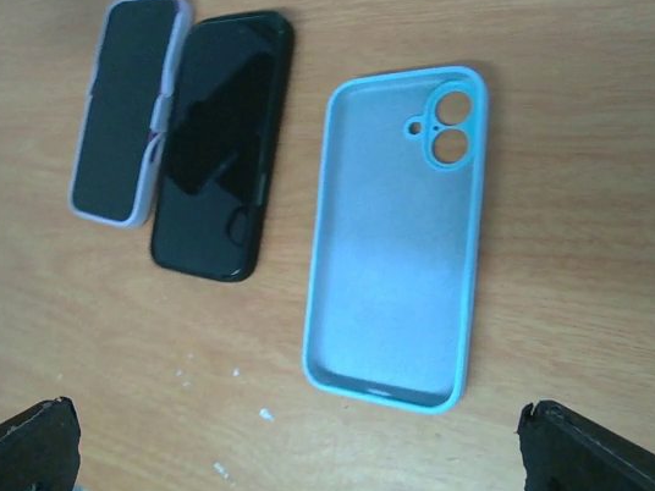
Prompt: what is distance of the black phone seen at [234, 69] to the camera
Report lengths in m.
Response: 0.270 m

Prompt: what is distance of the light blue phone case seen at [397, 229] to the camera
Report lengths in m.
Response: 0.225 m

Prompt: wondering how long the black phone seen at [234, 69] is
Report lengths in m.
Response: 0.150 m

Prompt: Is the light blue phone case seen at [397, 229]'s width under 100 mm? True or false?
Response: true

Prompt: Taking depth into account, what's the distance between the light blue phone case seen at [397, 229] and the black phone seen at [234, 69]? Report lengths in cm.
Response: 13.2 cm

